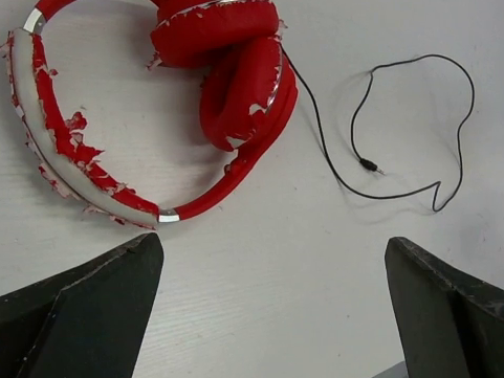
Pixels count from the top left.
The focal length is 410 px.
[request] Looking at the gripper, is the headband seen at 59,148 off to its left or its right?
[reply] Left.
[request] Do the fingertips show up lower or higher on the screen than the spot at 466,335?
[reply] Higher.
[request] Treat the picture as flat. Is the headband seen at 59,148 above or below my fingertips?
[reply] Above.
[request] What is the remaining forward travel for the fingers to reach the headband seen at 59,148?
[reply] 87 mm.
